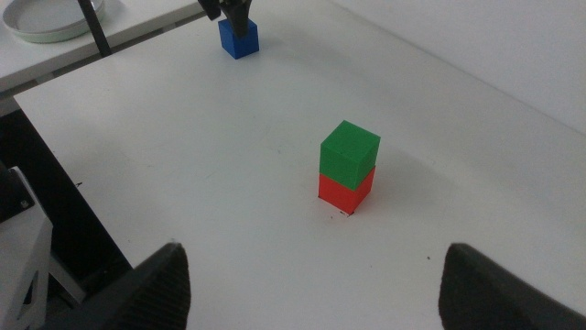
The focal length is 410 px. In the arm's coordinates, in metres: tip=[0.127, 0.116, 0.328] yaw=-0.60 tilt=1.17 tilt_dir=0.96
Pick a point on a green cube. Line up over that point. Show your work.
Green cube: pixel (351, 145)
Spot straight below the gripper: below the picture
Error right in the picture ≈ 0.061 m
Error up in the picture ≈ 0.289 m
Picture right, in the arm's axes = (cos(yaw), sin(yaw)) = (cos(-0.60), sin(-0.60)) = (0.825, -0.565)
Picture up, in the arm's axes = (-sin(yaw), cos(yaw)) = (0.565, 0.825)
Move = error right × picture right + error up × picture up = 0.061 × (0.825, -0.565) + 0.289 × (0.565, 0.825) = (0.214, 0.204) m
New position = tip + move = (0.127, 0.116) + (0.214, 0.204) = (0.341, 0.320) m
Distance to move = √(0.214² + 0.204²) = 0.296 m
Lined up already (within 0.02 m)? 0.296 ≥ 0.02, so no
